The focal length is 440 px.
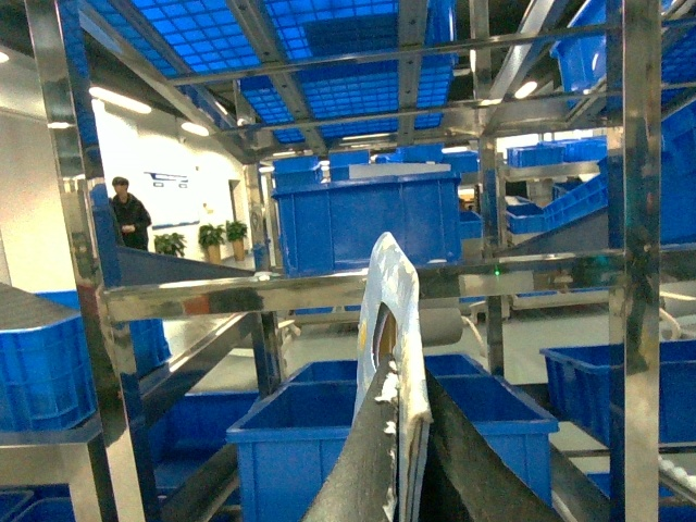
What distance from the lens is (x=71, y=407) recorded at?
662 mm

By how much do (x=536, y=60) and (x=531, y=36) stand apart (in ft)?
0.437

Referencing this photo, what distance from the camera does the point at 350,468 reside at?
0.216 feet

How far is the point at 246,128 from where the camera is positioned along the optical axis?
99.8 centimetres

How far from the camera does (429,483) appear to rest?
0.253ft

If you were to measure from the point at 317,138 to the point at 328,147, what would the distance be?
10.6 cm

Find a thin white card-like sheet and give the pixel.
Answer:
(389, 294)

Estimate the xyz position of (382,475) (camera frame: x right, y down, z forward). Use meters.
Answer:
(0.004, 0.030, 0.065)

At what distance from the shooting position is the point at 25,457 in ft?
1.955

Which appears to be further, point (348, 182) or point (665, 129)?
point (348, 182)

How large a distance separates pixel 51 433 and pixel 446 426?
2.439 feet

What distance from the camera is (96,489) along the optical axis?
0.588 meters

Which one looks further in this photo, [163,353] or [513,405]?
[163,353]

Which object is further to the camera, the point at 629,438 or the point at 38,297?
the point at 38,297

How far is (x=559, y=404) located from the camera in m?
1.186

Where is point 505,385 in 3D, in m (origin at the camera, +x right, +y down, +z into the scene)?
(0.287, 0.223, 0.856)

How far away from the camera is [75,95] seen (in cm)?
51.7

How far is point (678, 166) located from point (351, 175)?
0.496 metres
